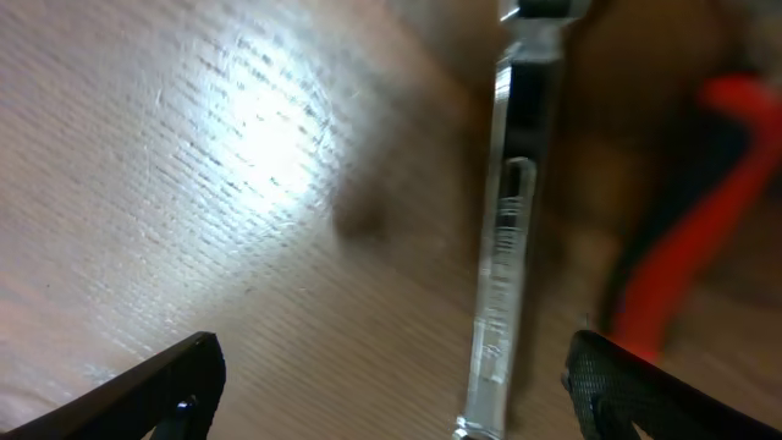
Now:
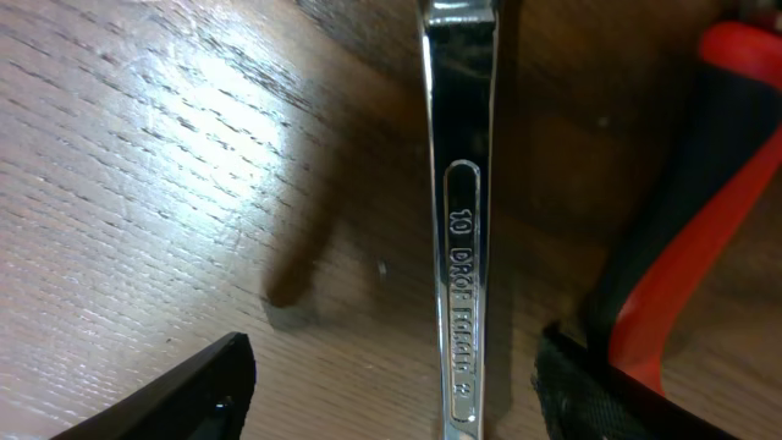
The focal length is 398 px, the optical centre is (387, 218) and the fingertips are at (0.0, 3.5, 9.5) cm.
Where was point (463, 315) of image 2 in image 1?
[502, 284]
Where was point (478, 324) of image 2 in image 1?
[514, 294]
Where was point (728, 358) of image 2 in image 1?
[724, 356]
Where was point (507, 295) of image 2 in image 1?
[538, 275]
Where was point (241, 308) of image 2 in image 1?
[314, 242]
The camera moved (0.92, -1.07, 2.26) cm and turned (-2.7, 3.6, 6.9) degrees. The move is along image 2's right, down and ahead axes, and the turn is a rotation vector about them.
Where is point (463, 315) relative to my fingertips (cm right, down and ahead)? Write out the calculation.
Match in image 1: (502, 284)
Lens distortion: small
With the camera's turn undone = (502, 284) rotated by (2.7, -3.6, -6.9) degrees = (481, 252)
Parallax in y = 252 - 315 = -63 px
Pixels from centre = 252 - 218 = 34 px
Depth = (focal length × move down - pixels from centre × move ahead) / parallax = (398 × (-1.07) - 34 × 2.26) / (-63) = (-425.86 - 76.84) / (-63) = -502.7 / (-63) = 8.0 cm
Right of the camera = (x - centre x) × depth / focal length = (463 - 387) × 8.0 / 398 = 1.5 cm
Down from the camera = (y - centre y) × depth / focal length = (315 - 218) × 8.0 / 398 = 1.9 cm
From the fingertips = (right, down, depth) - fingertips = (1.5, 1.9, 8.0) - (0.0, 3.5, 9.5) = (1.5, -1.6, -1.5) cm
Between the fingers? no
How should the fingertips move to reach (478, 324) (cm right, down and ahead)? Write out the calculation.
Match in image 1: (514, 294)
Lens distortion: small
With the camera's turn undone = (514, 294) rotated by (2.7, -3.6, -6.9) degrees = (493, 260)
Parallax in y = 260 - 324 = -64 px
Pixels from centre = 260 - 218 = 42 px
Depth = (focal length × move down - pixels from centre × move ahead) / parallax = (398 × (-1.07) - 42 × 2.26) / (-64) = (-425.86 - 94.92) / (-64) = -520.78 / (-64) = 8.1 cm
Right of the camera = (x - centre x) × depth / focal length = (478 - 387) × 8.1 / 398 = 1.9 cm
Down from the camera = (y - centre y) × depth / focal length = (324 - 218) × 8.1 / 398 = 2.2 cm
From the fingertips = (right, down, depth) - fingertips = (1.9, 2.2, 8.1) - (0.0, 3.5, 9.5) = (1.9, -1.3, -1.4) cm
Between the fingers? maybe
